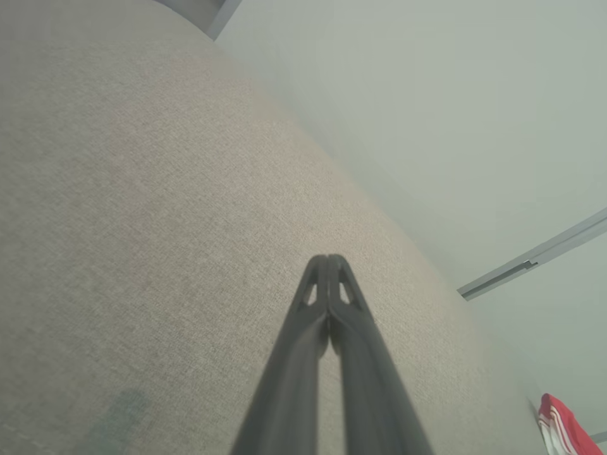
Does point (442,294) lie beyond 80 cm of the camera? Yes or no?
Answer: no
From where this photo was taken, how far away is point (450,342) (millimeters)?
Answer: about 367 mm
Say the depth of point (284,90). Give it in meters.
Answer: about 0.766 m
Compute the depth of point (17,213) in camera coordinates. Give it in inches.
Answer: about 6.1 in
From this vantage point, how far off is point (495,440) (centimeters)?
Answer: about 31.7 cm
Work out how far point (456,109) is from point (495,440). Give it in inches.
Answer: about 25.2 in
